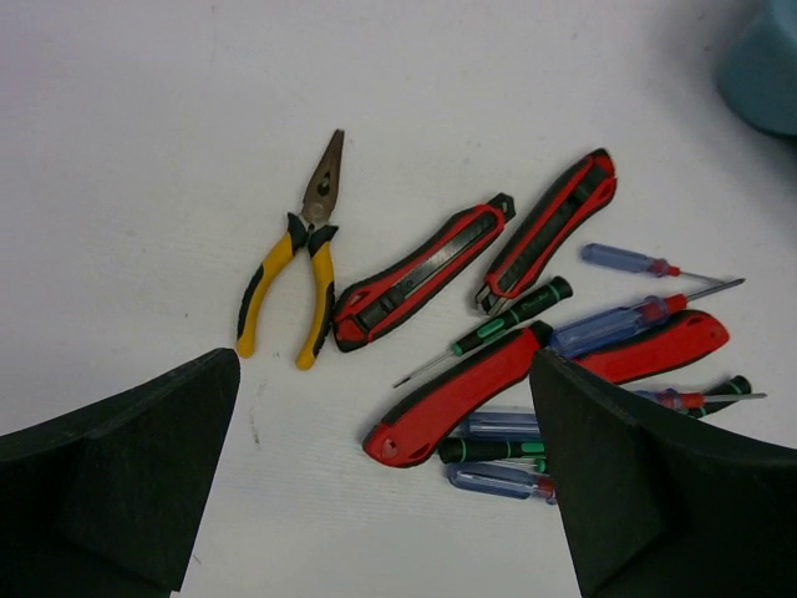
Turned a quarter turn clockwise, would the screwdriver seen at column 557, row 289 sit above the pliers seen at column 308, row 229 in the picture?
no
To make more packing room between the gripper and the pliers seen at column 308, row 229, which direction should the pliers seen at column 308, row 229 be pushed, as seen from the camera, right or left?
left
